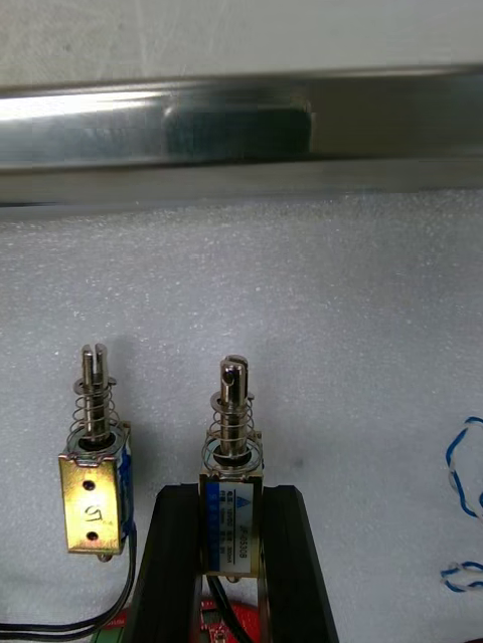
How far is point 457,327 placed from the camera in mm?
97

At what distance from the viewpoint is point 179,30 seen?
0.080 m

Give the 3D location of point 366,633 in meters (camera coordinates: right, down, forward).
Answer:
(0.045, 0.107, 0.129)

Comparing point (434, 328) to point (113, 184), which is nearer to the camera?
point (113, 184)

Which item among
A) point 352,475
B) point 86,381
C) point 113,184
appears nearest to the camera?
point 113,184

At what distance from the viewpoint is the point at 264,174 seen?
0.216ft

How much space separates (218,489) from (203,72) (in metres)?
0.090

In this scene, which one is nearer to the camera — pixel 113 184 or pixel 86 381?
pixel 113 184

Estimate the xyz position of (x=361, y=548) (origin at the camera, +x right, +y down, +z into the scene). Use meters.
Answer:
(0.039, 0.072, 0.119)

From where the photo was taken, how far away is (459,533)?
4.59 inches

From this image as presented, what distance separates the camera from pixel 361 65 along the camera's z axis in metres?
0.082

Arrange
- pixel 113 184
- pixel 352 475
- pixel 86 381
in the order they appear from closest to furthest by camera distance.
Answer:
pixel 113 184
pixel 86 381
pixel 352 475

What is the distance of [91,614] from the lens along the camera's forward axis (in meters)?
0.127

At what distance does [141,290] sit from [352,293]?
0.166 ft

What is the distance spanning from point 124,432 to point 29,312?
3.7cm

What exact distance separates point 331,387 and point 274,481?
0.033 metres

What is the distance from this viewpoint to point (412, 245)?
92 mm

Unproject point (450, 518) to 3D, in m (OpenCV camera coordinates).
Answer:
(0.064, 0.061, 0.115)

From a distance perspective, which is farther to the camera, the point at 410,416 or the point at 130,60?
the point at 410,416

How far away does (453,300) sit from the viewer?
95 millimetres

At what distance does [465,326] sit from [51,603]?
0.149 meters

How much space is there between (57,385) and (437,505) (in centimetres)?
11.2

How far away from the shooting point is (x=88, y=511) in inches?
3.64
